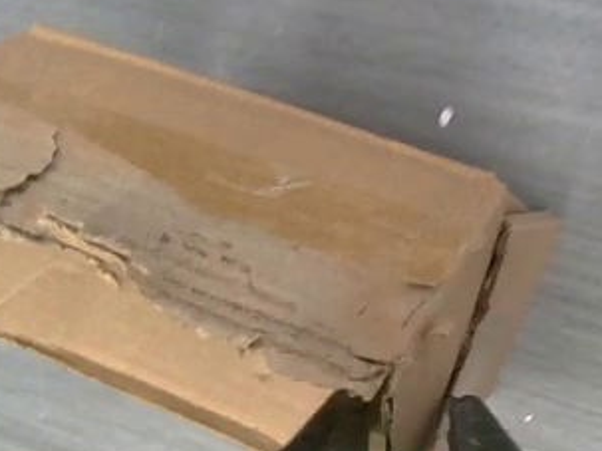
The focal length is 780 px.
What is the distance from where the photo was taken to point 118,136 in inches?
5.60

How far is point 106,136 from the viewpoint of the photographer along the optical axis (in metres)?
0.14

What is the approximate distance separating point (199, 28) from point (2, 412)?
165 mm

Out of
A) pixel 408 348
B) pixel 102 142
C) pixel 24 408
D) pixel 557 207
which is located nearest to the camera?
pixel 408 348

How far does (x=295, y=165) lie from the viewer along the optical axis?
136mm

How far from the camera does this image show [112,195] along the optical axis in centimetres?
13.0

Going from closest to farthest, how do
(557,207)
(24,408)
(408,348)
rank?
(408,348), (557,207), (24,408)

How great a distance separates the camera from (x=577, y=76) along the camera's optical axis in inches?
8.80

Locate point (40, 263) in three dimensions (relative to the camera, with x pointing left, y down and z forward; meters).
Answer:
(0.055, 0.009, 0.177)

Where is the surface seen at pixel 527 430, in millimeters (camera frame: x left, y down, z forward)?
(-71, 64, 233)

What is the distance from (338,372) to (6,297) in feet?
0.32

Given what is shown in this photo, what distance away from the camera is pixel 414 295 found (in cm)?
11.3

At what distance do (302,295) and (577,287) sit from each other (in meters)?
0.14

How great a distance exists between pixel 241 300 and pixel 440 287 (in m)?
0.03

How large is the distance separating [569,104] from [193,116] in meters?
0.12

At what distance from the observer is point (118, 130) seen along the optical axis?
0.14 metres

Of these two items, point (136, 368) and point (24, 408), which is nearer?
point (136, 368)

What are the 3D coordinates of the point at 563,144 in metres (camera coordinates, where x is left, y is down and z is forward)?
(-0.077, -0.024, 0.226)

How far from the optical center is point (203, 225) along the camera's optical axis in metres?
0.12

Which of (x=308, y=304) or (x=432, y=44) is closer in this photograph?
(x=308, y=304)

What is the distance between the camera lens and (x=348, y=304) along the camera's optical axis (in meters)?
0.11

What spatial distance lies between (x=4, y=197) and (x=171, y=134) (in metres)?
0.03
